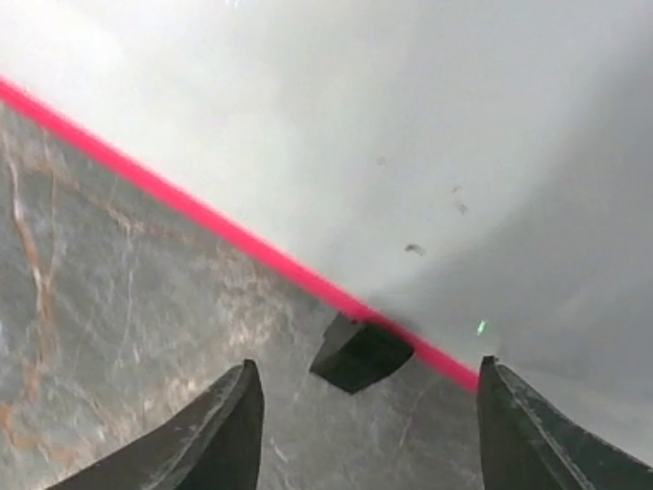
Query: Relative to the camera, is the spot at [516, 444] farther off than the spot at [531, 262]? True or false?
Result: false
Query: nearer the camera? the spot at [95, 188] or the spot at [614, 408]
Answer in a sentence.
Result: The spot at [614, 408] is nearer the lens.
Query: Report the point-to-point distance between the spot at [614, 408] and the spot at [435, 327]. Answer in a sentence.
Result: They're about 42 mm apart.
Query: Checking: how far is the spot at [370, 279] from my camera right now? Tell me briefly.
Result: About 154 mm from the camera.
Query: From this vantage point, how far off is the spot at [559, 310]? Tell me briefly.
Result: Looks like 140 mm.
Query: The spot at [435, 327] closer than 400 mm to the lens? True or false?
Result: true
